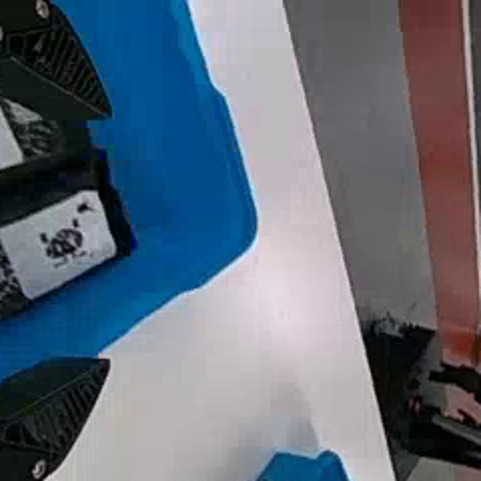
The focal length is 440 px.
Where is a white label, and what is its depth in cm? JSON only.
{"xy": [59, 243], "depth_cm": 27.7}
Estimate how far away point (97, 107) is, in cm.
16.3
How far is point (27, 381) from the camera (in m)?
0.139
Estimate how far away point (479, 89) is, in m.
3.079
